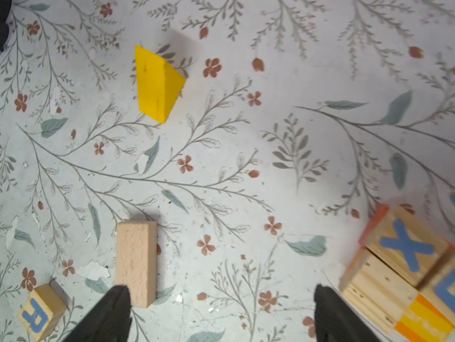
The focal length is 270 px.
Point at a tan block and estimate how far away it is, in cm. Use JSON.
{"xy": [136, 260], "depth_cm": 21.1}
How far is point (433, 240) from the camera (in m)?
0.150
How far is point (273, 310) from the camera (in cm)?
19.5
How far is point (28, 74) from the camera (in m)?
0.283
